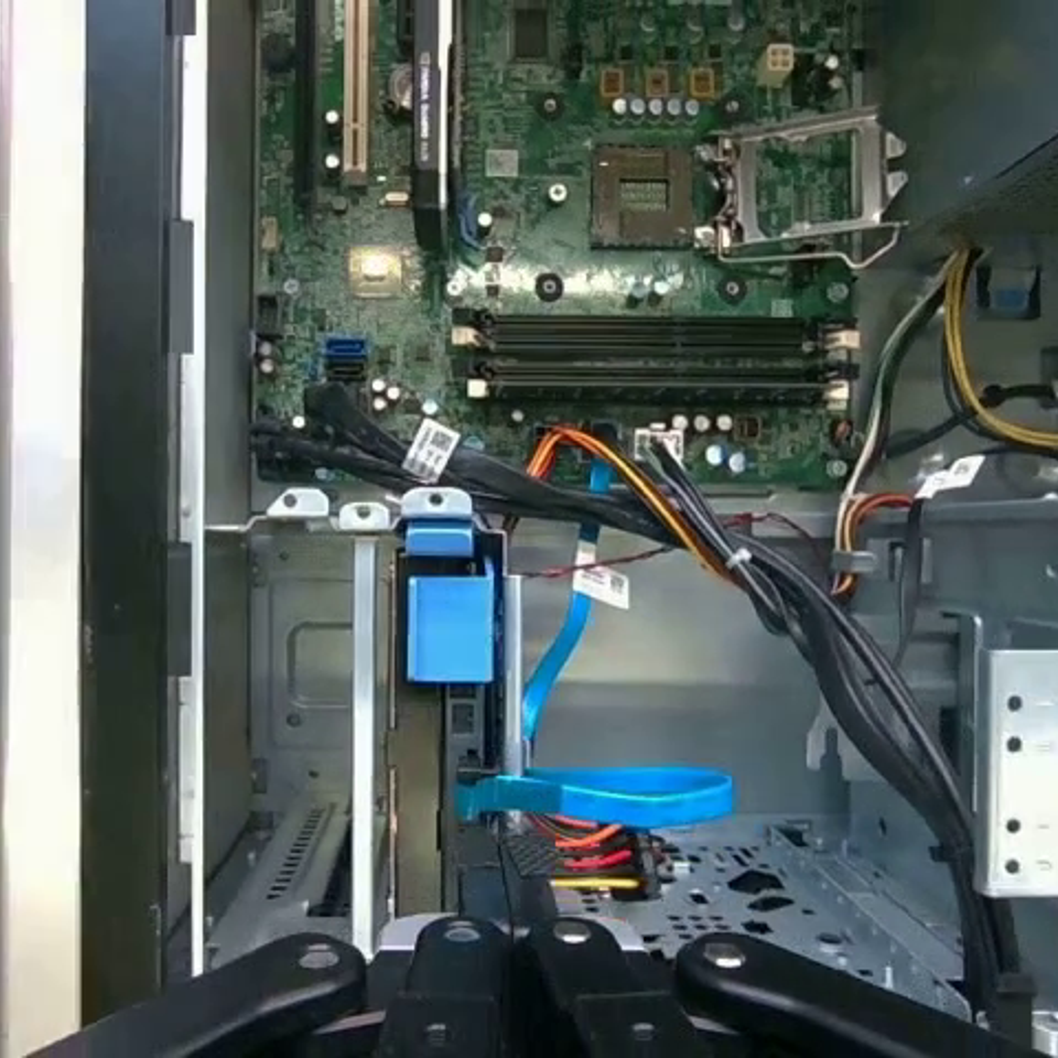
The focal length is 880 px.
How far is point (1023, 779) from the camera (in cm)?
21.2
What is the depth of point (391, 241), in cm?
35.9
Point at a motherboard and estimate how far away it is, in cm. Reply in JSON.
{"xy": [497, 186], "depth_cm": 35.9}
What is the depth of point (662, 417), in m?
0.353
